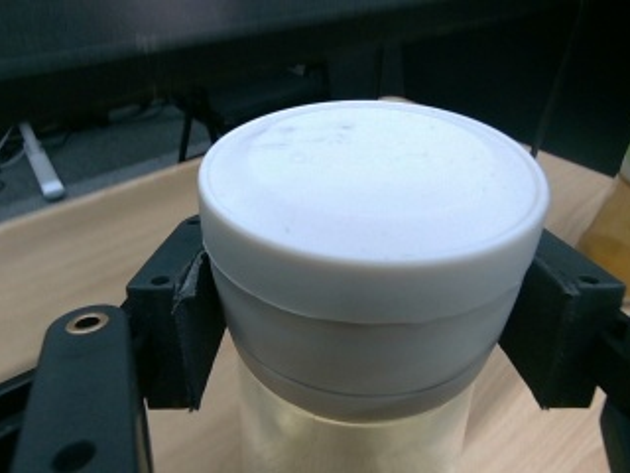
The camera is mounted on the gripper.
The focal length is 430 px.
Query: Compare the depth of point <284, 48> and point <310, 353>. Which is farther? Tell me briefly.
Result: Point <284, 48> is more distant.
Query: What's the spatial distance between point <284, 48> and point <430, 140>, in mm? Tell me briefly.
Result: Around 83 millimetres, point to point.
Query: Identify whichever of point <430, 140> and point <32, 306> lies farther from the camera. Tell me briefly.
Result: Point <32, 306> is further away.
